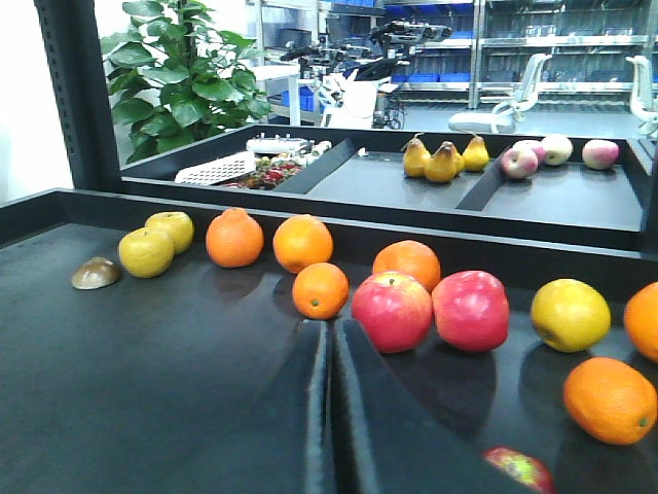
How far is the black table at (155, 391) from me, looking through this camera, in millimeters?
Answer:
549 mm
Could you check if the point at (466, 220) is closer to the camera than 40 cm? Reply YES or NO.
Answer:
NO
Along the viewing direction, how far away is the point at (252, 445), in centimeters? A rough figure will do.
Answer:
7 cm
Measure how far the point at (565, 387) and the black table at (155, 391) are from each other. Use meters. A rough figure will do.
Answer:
0.41 m
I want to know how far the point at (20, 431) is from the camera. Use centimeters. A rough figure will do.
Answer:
50 cm
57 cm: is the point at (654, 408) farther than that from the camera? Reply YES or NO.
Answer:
NO
